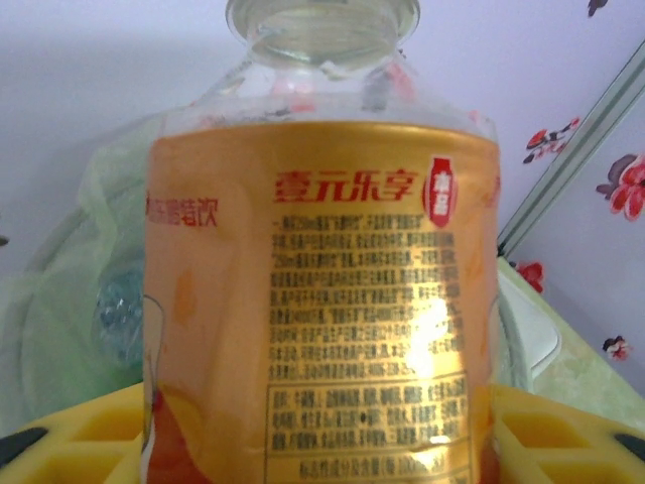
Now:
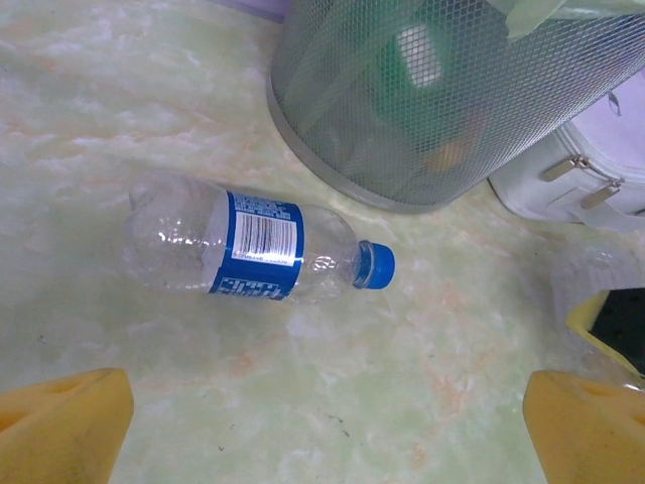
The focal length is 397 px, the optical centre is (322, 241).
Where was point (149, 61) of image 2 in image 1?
out of view
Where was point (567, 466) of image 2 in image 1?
out of view
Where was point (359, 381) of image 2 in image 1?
out of view
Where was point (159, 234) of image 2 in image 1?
out of view
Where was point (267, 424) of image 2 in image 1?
out of view
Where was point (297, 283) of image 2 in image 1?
out of view
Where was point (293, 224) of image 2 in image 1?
out of view
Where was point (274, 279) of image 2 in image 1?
out of view
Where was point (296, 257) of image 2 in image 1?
out of view
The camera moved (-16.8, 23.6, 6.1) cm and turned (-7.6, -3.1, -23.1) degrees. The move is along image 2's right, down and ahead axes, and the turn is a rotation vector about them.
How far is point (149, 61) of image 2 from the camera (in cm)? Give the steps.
Same point in image 1: out of view, so can't triangulate
Estimated depth ≈ 29.9 cm
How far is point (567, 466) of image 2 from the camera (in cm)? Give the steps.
Same point in image 1: out of view, so can't triangulate
Estimated depth ≈ 8.0 cm
